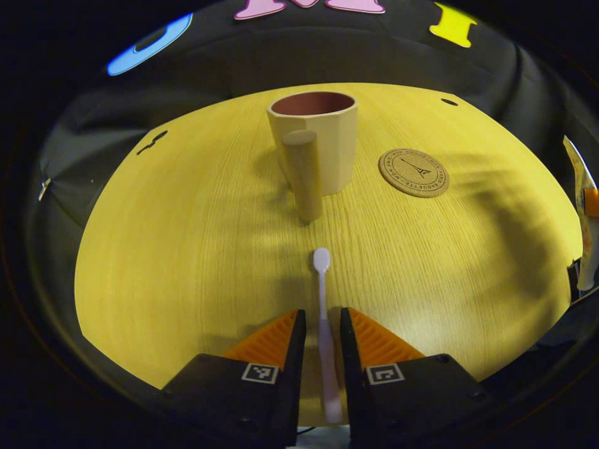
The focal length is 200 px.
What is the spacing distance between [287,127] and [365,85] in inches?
18.03

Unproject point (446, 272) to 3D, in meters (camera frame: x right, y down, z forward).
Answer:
(0.130, 0.050, 0.139)

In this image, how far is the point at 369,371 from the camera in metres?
0.056

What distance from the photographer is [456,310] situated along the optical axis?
0.119 meters

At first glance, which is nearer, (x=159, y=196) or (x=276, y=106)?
(x=276, y=106)

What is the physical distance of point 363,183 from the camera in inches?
8.12

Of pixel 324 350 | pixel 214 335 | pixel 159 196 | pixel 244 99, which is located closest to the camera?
pixel 324 350

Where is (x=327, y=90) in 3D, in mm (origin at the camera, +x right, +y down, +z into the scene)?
(55, -378, 385)

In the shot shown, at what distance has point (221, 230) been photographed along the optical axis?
201 mm

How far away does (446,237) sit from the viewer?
0.156m

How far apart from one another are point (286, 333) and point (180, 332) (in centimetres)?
13.1

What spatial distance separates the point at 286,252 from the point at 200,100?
59.4 centimetres

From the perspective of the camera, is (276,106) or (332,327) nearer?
(332,327)

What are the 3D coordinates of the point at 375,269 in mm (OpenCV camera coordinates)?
(63, 43, 155)

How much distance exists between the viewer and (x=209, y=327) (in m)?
0.147

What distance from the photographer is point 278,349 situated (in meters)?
0.086

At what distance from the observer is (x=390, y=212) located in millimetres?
181

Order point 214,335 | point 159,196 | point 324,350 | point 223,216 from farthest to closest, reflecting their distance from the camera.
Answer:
point 159,196 → point 223,216 → point 214,335 → point 324,350

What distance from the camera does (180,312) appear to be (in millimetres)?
157

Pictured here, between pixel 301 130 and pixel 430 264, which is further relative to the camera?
pixel 430 264

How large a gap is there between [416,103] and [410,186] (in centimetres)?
32.7

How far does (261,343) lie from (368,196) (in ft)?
0.583

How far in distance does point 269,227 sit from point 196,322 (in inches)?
5.14
